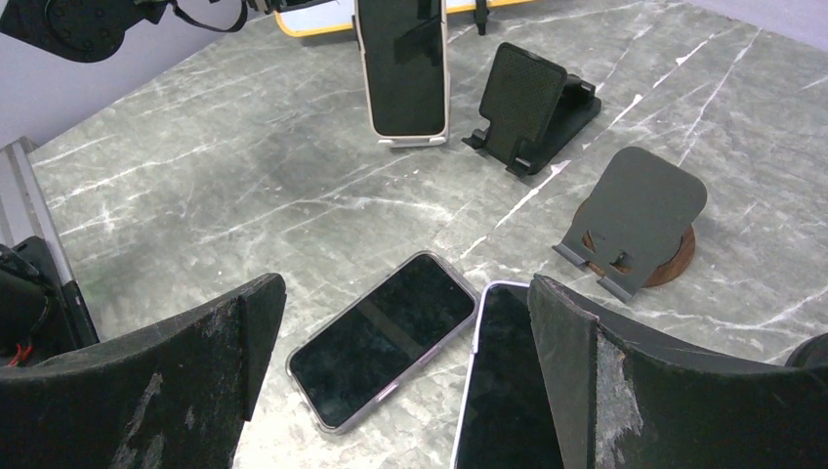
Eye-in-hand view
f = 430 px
Q1. if the fingers only open to 10 centimetres, is the purple-cased phone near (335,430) narrow enough for them?
A1. Yes.

Q2. Which way, up or down in the image, would the purple-cased phone have to slide to end up at the black folding stand near (539,105)?
A2. Up.

Q3. If the robot picked up the black folding stand near (539,105), would it need to carry it left or right to reach the purple-cased phone?
A3. Left.

